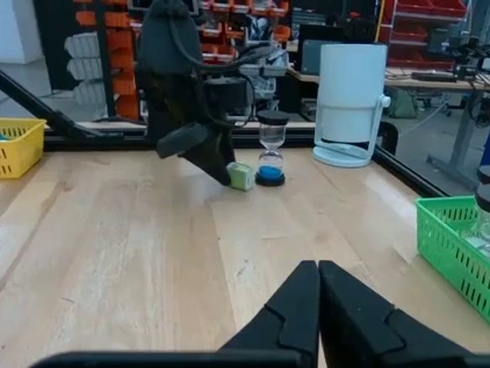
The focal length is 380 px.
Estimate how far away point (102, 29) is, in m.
2.180
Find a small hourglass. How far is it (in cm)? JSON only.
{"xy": [273, 120], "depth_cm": 50.6}
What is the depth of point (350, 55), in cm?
56.2
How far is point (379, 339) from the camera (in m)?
0.062
